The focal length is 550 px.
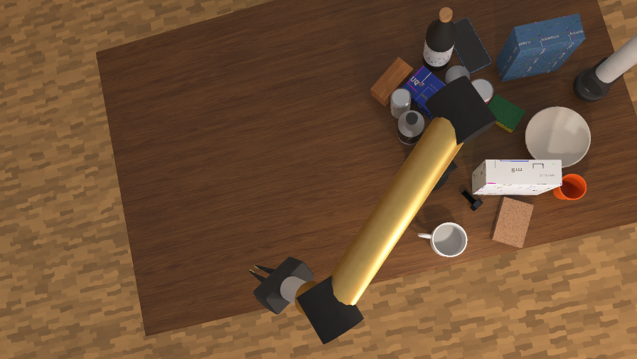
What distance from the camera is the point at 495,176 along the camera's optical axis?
1273 millimetres

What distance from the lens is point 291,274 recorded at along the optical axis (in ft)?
3.450

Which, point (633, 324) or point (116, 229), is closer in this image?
point (633, 324)

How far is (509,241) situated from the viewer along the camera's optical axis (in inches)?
56.63

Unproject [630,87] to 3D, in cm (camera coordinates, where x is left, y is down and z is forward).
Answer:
(-134.3, -39.6, 234.3)

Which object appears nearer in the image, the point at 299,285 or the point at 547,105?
the point at 299,285

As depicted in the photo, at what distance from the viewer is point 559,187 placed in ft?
4.538

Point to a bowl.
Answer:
(558, 135)

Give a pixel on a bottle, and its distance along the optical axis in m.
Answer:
[410,127], 1.393 m

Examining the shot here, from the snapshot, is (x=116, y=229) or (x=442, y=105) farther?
(x=116, y=229)

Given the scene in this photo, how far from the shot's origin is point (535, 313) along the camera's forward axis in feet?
7.469

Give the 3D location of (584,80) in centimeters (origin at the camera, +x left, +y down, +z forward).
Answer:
(-68.8, -25.7, 141.1)

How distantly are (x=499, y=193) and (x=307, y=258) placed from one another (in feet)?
1.810

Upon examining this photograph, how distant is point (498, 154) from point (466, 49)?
311mm

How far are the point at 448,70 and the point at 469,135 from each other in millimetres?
698

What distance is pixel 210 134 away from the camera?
63.93 inches

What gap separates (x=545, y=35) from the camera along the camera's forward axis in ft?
4.241

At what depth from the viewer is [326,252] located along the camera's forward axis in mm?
1531

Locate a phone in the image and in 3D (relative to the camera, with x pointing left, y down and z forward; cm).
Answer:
[470,47], at (-43.0, -37.4, 154.4)

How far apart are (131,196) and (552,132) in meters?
1.218

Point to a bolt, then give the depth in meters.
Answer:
(472, 200), 1.475 meters
